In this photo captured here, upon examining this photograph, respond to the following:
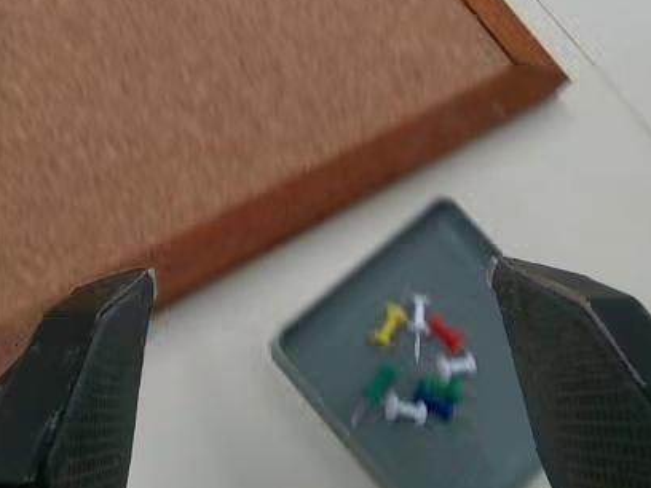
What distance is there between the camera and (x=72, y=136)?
20.6 centimetres

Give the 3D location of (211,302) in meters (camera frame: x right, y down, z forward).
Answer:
(-0.039, 0.020, 0.213)

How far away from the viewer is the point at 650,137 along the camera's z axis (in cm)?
30.0

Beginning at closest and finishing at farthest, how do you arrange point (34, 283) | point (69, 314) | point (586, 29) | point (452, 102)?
point (69, 314) → point (34, 283) → point (452, 102) → point (586, 29)

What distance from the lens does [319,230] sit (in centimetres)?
23.3

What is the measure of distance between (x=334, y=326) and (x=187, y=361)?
0.170 feet

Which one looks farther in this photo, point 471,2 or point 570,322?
point 471,2

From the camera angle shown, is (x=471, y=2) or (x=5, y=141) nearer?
(x=5, y=141)

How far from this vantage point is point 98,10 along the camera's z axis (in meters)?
0.225

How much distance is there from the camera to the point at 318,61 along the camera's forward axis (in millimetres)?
246

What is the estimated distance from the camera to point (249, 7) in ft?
0.804

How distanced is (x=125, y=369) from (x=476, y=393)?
16.9 cm

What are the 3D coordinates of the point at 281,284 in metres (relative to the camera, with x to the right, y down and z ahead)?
(-0.016, 0.014, 0.222)

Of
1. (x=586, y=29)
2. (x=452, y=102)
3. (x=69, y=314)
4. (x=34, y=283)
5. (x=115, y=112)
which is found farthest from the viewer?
(x=586, y=29)

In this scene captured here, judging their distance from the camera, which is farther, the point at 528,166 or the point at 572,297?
the point at 528,166

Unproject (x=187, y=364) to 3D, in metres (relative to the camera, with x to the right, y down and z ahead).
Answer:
(-0.045, 0.039, 0.204)

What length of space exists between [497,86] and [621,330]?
206 mm

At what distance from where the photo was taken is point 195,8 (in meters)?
0.237

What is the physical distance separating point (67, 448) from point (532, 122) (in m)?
0.258

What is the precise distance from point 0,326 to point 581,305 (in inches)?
6.42

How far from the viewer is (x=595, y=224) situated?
27.3cm

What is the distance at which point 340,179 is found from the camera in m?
0.228

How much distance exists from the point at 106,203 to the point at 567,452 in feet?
0.531
